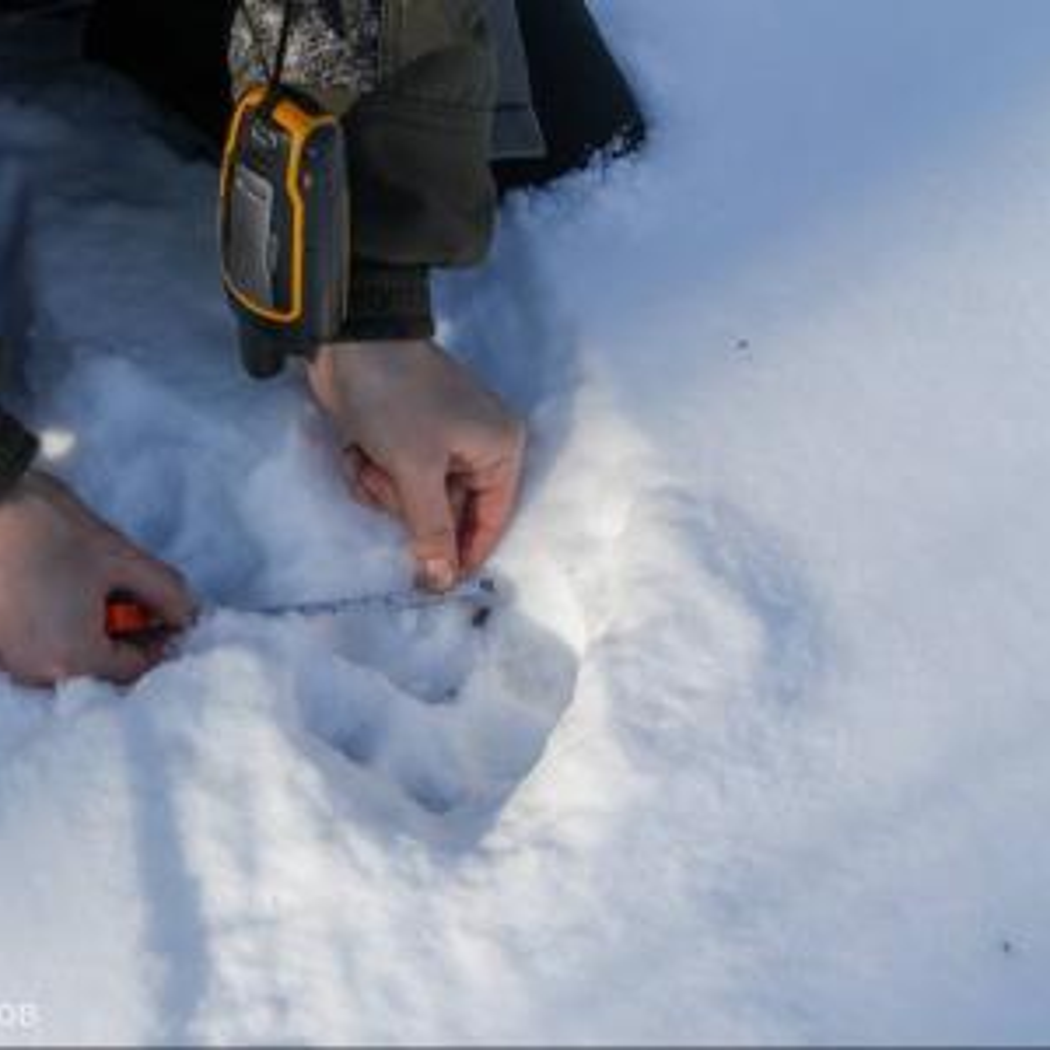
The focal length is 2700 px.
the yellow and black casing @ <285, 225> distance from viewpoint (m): 1.337
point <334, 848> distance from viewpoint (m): 1.286
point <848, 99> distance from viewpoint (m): 1.575
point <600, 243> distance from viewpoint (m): 1.509
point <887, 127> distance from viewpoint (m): 1.561
